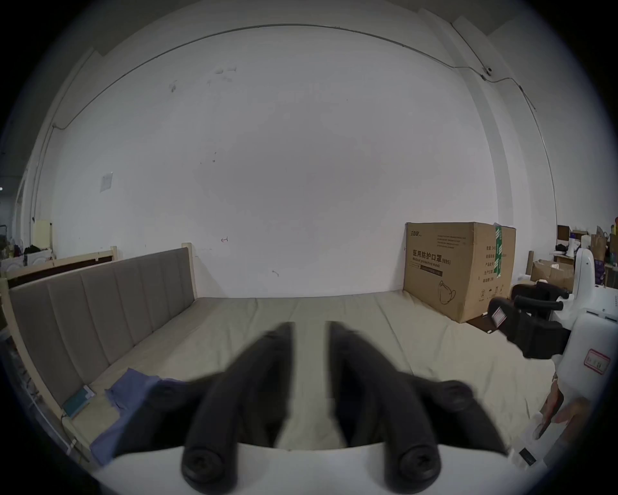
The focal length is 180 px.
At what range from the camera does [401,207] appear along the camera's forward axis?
1180 millimetres

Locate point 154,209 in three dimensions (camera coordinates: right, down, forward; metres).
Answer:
(-1.158, -0.292, 1.030)

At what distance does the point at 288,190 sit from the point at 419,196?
0.955 m

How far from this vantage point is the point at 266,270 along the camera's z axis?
115.1 cm

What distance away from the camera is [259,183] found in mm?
1089

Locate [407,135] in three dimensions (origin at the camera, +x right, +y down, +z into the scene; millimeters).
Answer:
(757, -868, 1109)

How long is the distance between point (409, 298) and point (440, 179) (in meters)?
0.973

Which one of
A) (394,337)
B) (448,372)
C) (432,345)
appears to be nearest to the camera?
(448,372)

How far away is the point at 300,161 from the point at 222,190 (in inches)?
21.21

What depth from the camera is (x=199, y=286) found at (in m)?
1.119

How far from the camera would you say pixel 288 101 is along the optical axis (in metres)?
1.029

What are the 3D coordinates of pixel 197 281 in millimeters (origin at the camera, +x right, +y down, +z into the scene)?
(-777, 233, 1115)

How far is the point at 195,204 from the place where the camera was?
1064 millimetres

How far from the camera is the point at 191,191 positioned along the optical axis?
105.1 centimetres

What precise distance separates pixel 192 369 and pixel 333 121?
60.27 inches

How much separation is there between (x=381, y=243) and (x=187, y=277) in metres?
1.311

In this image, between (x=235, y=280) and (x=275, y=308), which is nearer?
(x=275, y=308)

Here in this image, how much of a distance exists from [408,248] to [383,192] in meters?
0.439

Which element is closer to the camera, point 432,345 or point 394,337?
point 432,345

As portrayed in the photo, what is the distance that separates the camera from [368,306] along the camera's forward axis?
974 mm

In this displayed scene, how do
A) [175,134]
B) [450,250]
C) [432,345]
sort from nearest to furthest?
[432,345], [450,250], [175,134]

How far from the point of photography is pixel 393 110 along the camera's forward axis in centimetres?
107.6

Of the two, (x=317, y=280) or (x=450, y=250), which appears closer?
(x=450, y=250)
